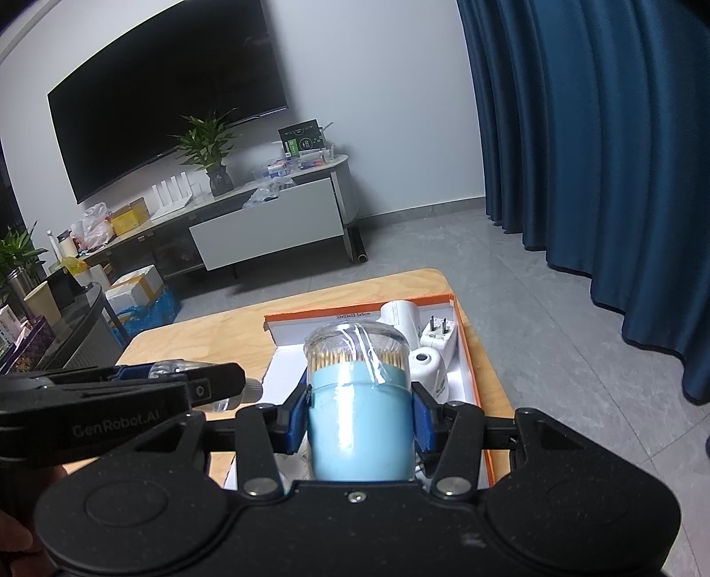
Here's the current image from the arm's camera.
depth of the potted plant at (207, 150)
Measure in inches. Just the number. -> 48.3
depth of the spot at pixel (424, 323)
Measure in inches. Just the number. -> 14.5
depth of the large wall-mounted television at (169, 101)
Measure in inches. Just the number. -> 46.3
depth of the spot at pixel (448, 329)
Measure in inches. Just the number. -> 12.6
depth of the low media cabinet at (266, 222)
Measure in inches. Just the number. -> 47.5
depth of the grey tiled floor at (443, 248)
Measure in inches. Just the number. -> 55.5
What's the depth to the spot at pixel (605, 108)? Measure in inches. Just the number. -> 23.1
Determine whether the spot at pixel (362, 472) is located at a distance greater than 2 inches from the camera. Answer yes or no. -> Yes
